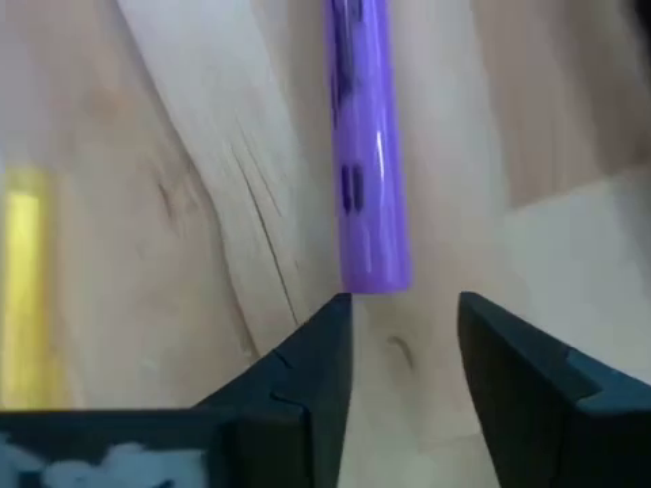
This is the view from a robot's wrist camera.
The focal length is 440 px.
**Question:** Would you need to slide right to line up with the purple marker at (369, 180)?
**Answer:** Nope.

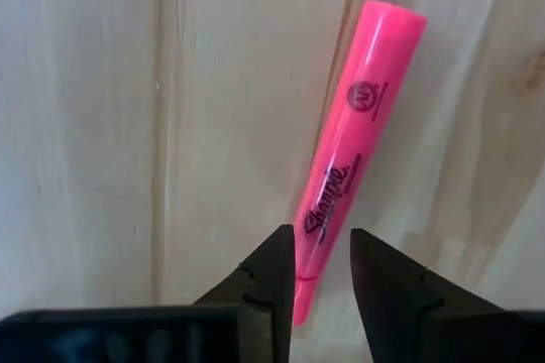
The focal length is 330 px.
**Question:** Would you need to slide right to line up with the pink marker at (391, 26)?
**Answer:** Yep.

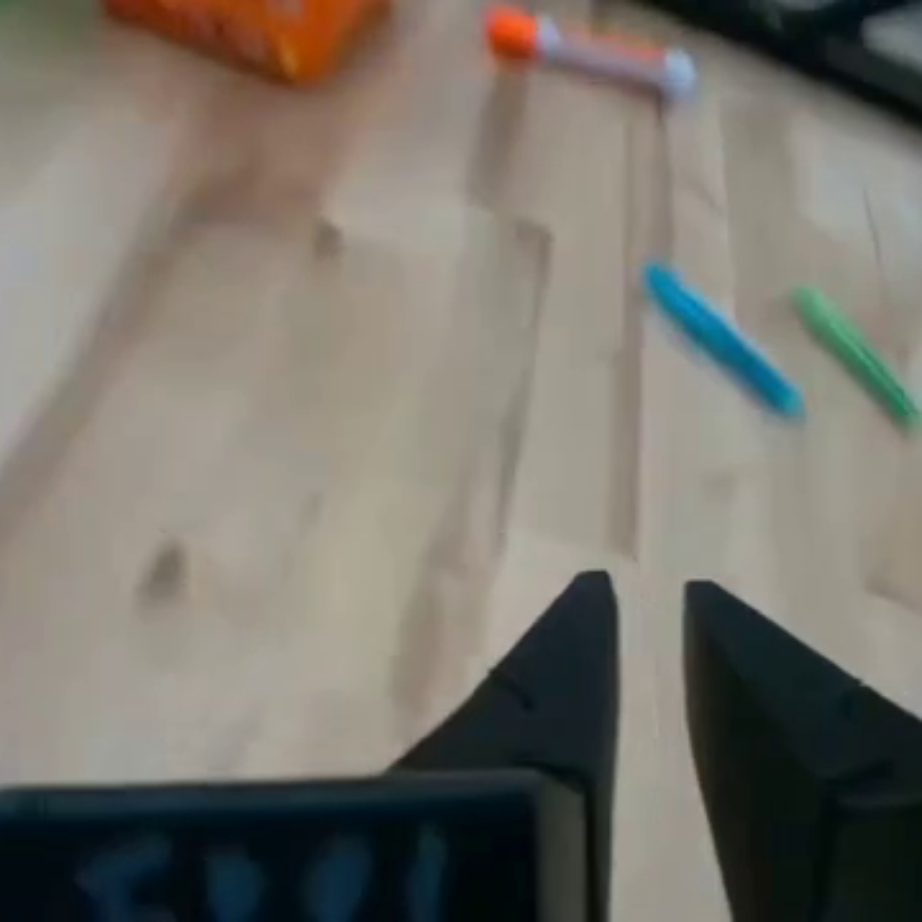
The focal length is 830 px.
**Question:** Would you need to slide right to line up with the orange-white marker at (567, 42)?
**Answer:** Nope.

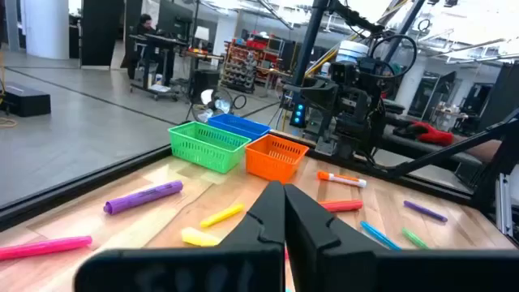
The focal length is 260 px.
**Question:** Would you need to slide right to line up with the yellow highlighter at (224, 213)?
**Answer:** Nope.

